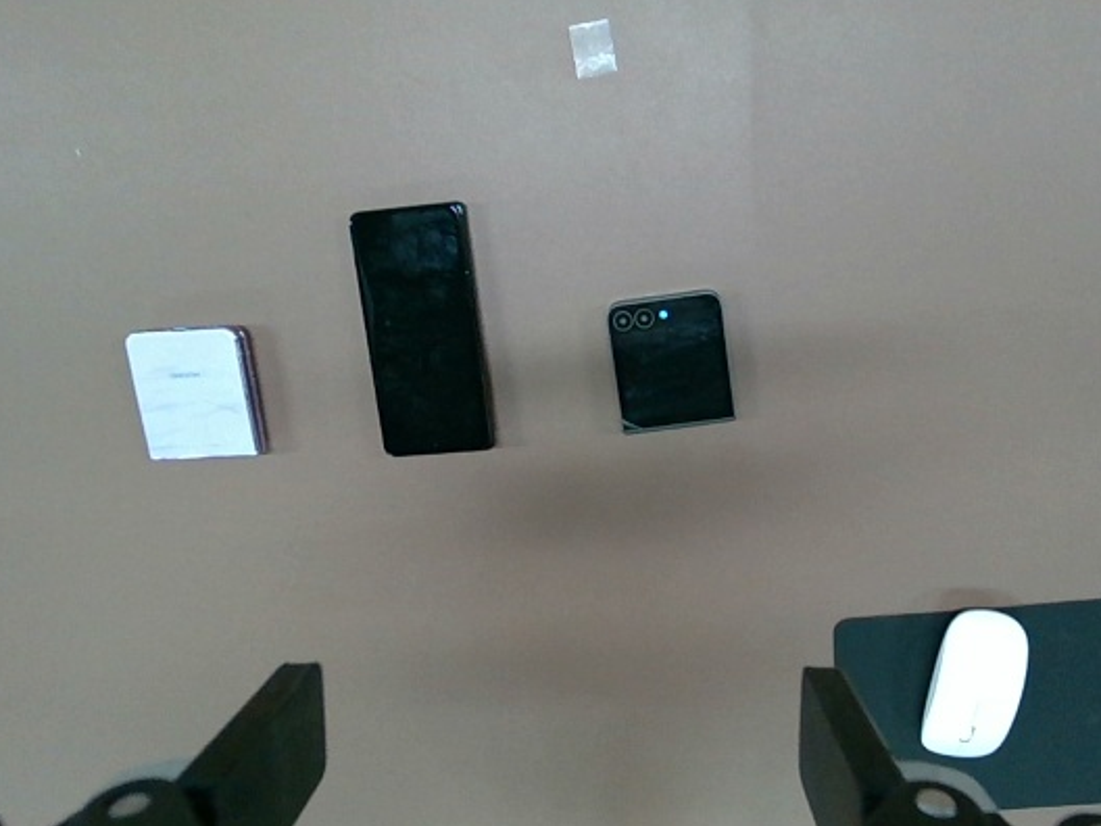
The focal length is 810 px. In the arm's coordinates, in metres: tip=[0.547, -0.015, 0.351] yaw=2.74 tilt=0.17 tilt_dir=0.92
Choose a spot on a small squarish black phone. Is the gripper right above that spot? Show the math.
Small squarish black phone: at (666, 338)
Going straight down, the gripper lands at: (621, 339)
Gap right in the picture: about 0.027 m
Gap up in the picture: about 0.001 m
Picture right, in the arm's axes = (cos(yaw), sin(yaw)) = (cos(2.74), sin(2.74)) = (-0.920, 0.391)
Picture up, in the arm's axes = (-sin(yaw), cos(yaw)) = (-0.391, -0.920)
Move = gap right * picture right + gap up * picture up = 0.027 * (-0.920, 0.391) + 0.001 * (-0.391, -0.920) = (-0.025, 0.010) m
Goal = tip + move = (0.547, -0.015) + (-0.025, 0.010) = (0.522, -0.005) m
Length of the move = sqrt((-0.025)^2 + 0.010^2) = 0.027 m
Lined up (within 0.02 m)? 0.027 >= 0.02, so no
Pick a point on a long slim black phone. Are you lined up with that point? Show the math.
Long slim black phone: at (411, 251)
Going straight down, the gripper lands at: (621, 339)
Gap right in the picture: about -0.128 m
Gap up in the picture: about 0.056 m
Picture right, in the arm's axes = (cos(yaw), sin(yaw)) = (cos(2.74), sin(2.74)) = (-0.920, 0.391)
Picture up, in the arm's axes = (-sin(yaw), cos(yaw)) = (-0.391, -0.920)
Move = gap right * picture right + gap up * picture up = -0.128 * (-0.920, 0.391) + 0.056 * (-0.391, -0.920) = (0.096, -0.102) m
Goal = tip + move = (0.547, -0.015) + (0.096, -0.102) = (0.643, -0.117) m
Length of the move = sqrt(0.096^2 + (-0.102)^2) = 0.140 m
Lined up (within 0.02 m)? 0.140 >= 0.02, so no
